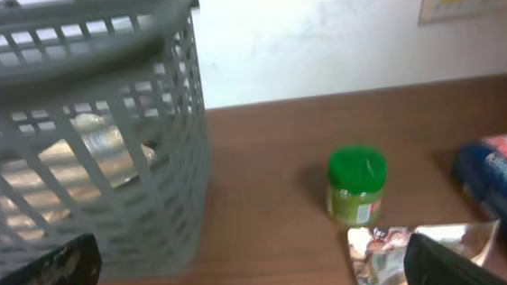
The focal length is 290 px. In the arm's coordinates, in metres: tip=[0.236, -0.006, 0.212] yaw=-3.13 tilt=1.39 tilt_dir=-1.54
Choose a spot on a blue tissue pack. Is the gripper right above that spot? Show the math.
Blue tissue pack: pixel (499, 166)
Where the gripper would land: below the image
Offset right in the image ≈ 0.264 m
Offset up in the image ≈ 0.206 m
Image right, in the arm's axes = (cos(yaw), sin(yaw)) = (cos(-3.13), sin(-3.13)) = (-1.000, -0.012)
Image up, in the arm's axes = (-sin(yaw), cos(yaw)) = (0.012, -1.000)
Move = offset right × image right + offset up × image up = 0.264 × (-1.000, -0.012) + 0.206 × (0.012, -1.000) = (-0.262, -0.209) m
Target = tip + move = (0.236, -0.006) + (-0.262, -0.209) = (-0.026, -0.215) m
Distance to move = √((-0.262)² + (-0.209)²) = 0.335 m
Lined up (within 0.02 m)? 0.335 ≥ 0.02, so no
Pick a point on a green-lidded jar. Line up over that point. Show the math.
Green-lidded jar: pixel (357, 163)
Where the gripper would land: below the image
Offset right in the image ≈ 0.097 m
Offset up in the image ≈ 0.202 m
Image right, in the arm's axes = (cos(yaw), sin(yaw)) = (cos(-3.13), sin(-3.13)) = (-1.000, -0.012)
Image up, in the arm's axes = (-sin(yaw), cos(yaw)) = (0.012, -1.000)
Move = offset right × image right + offset up × image up = 0.097 × (-1.000, -0.012) + 0.202 × (0.012, -1.000) = (-0.095, -0.203) m
Target = tip + move = (0.236, -0.006) + (-0.095, -0.203) = (0.141, -0.209) m
Distance to move = √((-0.095)² + (-0.203)²) = 0.224 m
Lined up before moving (within 0.02 m)? 0.224 ≥ 0.02, so no
